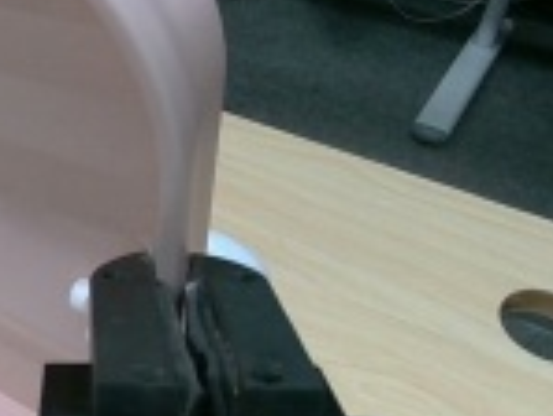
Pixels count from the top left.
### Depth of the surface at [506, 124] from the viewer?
It's 1.73 meters away.

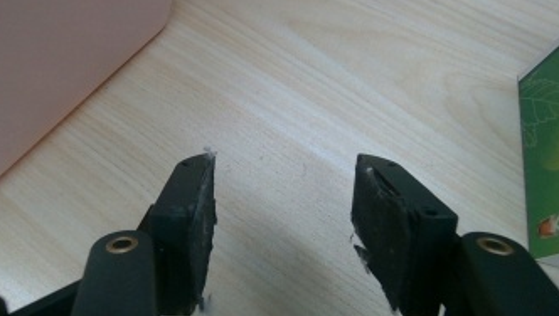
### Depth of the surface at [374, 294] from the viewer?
It's 0.12 meters away.

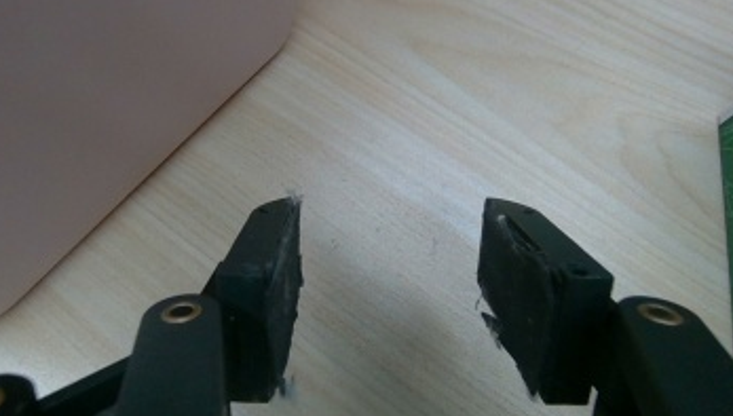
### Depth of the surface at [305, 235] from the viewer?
It's 0.13 meters away.

